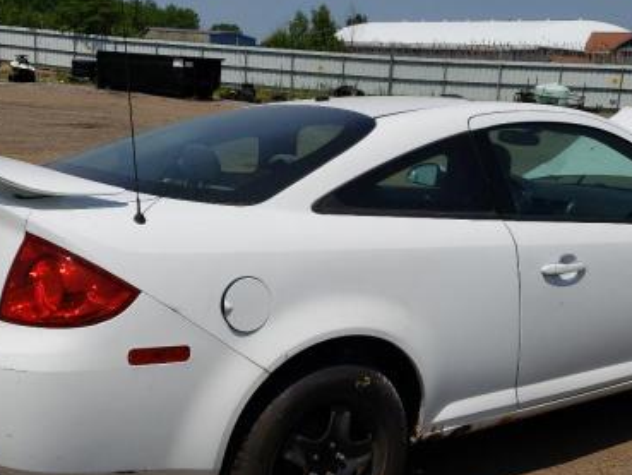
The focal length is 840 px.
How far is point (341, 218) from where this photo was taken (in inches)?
110

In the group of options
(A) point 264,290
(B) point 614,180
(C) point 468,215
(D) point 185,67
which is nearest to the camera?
(A) point 264,290

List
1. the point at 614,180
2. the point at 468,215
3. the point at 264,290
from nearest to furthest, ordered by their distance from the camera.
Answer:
the point at 264,290
the point at 468,215
the point at 614,180

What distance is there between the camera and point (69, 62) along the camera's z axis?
187 ft

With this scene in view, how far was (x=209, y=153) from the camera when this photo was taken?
3.19m

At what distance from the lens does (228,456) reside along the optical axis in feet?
8.58

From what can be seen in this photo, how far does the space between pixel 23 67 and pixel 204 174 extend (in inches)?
1805

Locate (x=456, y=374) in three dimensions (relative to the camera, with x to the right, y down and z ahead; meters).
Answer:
(0.51, 0.49, 3.00)

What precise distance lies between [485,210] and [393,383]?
0.74 m

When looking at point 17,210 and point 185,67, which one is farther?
point 185,67

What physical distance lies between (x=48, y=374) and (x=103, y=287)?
277 millimetres

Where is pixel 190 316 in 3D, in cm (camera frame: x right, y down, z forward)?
(-36, 23, 245)

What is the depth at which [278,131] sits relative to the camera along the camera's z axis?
3.26 meters

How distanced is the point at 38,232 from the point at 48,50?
192 feet

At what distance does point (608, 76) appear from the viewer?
42.5m

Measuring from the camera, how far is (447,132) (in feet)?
10.4

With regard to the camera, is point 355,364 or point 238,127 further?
point 238,127

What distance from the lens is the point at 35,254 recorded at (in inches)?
97.0

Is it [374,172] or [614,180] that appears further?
[614,180]

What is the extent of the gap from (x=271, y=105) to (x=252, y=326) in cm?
150

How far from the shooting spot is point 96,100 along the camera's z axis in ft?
113

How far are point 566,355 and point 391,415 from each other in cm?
89

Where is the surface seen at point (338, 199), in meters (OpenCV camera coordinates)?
(0.08, -0.12, 2.82)
